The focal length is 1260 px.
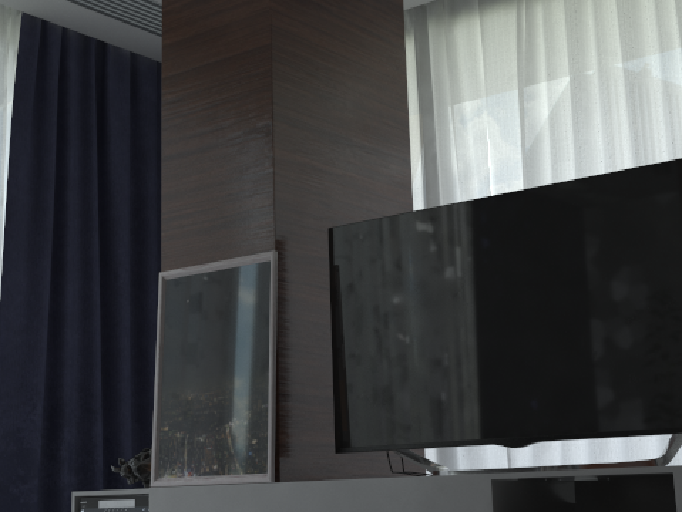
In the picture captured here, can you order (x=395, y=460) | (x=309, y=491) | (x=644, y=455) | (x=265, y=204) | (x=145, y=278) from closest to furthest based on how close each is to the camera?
1. (x=309, y=491)
2. (x=265, y=204)
3. (x=395, y=460)
4. (x=644, y=455)
5. (x=145, y=278)

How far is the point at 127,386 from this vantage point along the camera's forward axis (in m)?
5.52

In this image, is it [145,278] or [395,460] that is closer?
[395,460]

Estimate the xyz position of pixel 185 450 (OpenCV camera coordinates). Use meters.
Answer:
(-0.49, 0.61, 3.96)

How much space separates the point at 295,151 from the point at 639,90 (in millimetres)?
1555

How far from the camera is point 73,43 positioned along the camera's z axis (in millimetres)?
5596

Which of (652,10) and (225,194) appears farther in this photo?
(652,10)

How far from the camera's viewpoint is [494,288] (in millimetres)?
3592

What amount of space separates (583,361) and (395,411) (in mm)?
616

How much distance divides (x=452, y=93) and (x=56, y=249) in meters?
1.83

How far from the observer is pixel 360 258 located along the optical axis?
12.8 ft

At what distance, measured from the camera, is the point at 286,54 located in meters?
4.10

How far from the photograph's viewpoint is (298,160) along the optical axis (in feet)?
13.3

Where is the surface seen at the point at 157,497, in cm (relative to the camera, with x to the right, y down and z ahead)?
(-58, 76, 398)

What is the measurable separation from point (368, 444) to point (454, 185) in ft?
6.07

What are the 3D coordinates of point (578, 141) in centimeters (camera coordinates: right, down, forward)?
(93, -45, 498)

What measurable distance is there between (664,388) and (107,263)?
3.02m

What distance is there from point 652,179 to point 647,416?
615mm

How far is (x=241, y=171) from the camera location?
404 cm

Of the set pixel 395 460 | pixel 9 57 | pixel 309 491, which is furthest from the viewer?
pixel 9 57

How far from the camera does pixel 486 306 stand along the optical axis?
11.8 ft

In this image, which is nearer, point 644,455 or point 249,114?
point 249,114

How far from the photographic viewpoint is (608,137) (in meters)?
4.94
